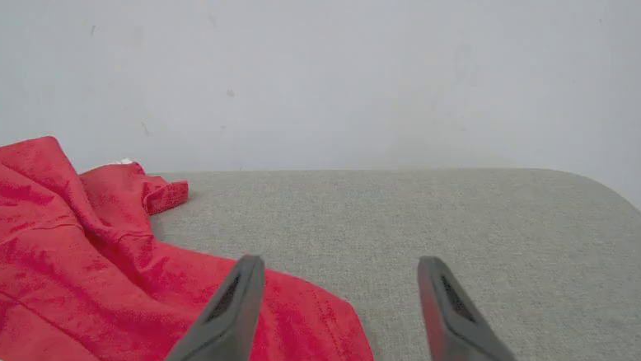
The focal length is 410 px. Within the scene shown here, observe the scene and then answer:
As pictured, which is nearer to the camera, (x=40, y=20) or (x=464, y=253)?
(x=464, y=253)

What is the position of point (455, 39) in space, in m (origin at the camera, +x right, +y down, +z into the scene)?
(0.167, -0.175, 0.513)

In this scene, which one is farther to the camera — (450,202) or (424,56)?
(424,56)

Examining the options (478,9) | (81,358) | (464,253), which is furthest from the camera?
(478,9)

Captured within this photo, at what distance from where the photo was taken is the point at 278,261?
29.3 cm

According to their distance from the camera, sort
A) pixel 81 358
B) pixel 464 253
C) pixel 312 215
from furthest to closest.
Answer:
1. pixel 312 215
2. pixel 464 253
3. pixel 81 358

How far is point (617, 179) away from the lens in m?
0.61

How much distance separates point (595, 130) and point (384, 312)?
0.50 m

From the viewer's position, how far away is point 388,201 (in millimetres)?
377

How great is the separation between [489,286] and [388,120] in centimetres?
33.7

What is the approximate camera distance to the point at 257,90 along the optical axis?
1.811 feet

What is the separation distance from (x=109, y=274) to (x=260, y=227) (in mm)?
119

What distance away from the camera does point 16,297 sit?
0.804 feet

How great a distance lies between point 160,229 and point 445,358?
29.8 centimetres

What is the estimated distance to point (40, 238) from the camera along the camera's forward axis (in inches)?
10.80

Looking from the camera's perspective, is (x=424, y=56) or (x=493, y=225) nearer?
(x=493, y=225)

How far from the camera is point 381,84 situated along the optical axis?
1.784ft

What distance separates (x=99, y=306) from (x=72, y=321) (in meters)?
0.02

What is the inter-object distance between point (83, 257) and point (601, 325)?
13.01 inches

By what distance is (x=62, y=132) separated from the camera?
1.925ft

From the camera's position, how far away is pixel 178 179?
0.43m

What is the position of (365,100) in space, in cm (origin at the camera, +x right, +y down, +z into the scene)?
(6.0, -10.6, 55.6)

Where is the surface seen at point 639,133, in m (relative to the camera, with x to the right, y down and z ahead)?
(0.464, -0.070, 0.568)
